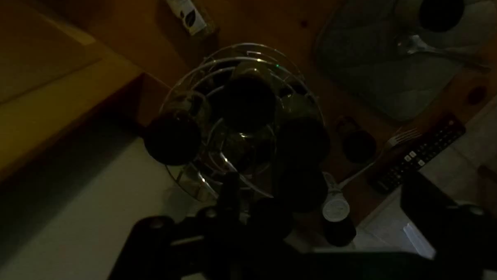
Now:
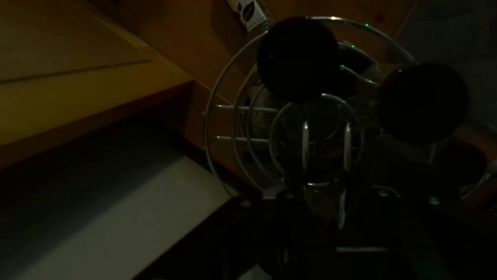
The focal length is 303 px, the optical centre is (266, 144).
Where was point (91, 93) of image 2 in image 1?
[57, 106]
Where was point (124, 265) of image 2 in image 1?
[99, 240]
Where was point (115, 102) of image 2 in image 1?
[78, 112]
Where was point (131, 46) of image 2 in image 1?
[81, 45]
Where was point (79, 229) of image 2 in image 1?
[57, 216]
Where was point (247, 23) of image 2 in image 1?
[190, 28]
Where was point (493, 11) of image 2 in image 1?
[390, 24]
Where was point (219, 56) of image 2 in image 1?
[166, 52]
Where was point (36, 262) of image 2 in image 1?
[28, 245]
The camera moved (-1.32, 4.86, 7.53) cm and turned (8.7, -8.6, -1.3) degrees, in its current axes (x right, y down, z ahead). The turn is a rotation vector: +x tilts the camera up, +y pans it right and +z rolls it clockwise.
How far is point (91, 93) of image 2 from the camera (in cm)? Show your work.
Match in image 1: (57, 106)
Lens distortion: small
Corrected for the turn = (57, 106) rotated by (-8.7, 8.6, 1.3) degrees = (120, 150)
Shift in y = 150 - 93 = 57 px
Pixels from centre = 150 - 144 = 6 px
Depth = (focal length * move down - pixels from centre * move ahead) / shift = (303 * 4.86 - 6 * 7.53) / 57 = (1472.58 - 45.18) / 57 = 1427.4 / 57 = 25.0 cm
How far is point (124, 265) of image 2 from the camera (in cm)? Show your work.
Match in image 1: (99, 240)
Lens distortion: small
Corrected for the turn = (99, 240) rotated by (-8.7, 8.6, 1.3) degrees = (144, 281)
Shift in x = 144 - 124 = 20 px
Pixels from centre = 144 - 266 = -122 px
Depth = (focal length * move right - pixels from centre * move ahead) / shift = (303 * (-1.32) - (-122) * 7.53) / 20 = (-399.96 - (-918.66)) / 20 = 518.7 / 20 = 25.9 cm
